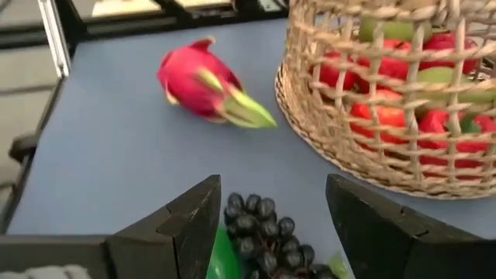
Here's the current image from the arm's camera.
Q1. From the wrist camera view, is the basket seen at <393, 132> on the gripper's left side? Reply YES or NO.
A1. NO

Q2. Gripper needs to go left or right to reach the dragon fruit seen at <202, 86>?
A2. From what I can see, left.

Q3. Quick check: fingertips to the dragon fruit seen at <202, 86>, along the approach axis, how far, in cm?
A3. Approximately 22.6 cm.

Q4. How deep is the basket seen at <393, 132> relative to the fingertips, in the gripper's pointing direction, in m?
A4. That'd be 0.105 m.

